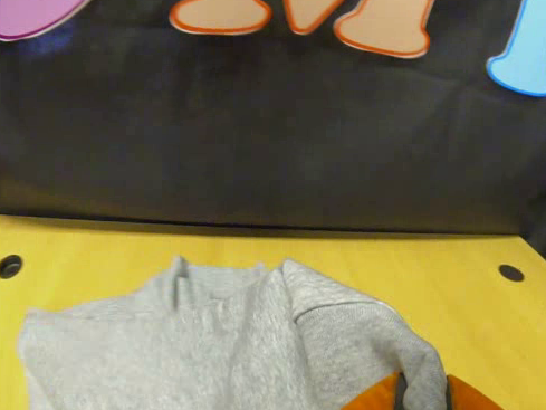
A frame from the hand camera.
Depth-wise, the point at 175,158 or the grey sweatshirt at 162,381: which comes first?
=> the grey sweatshirt at 162,381
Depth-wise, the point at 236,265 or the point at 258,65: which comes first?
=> the point at 258,65
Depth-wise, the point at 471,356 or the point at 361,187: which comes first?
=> the point at 471,356
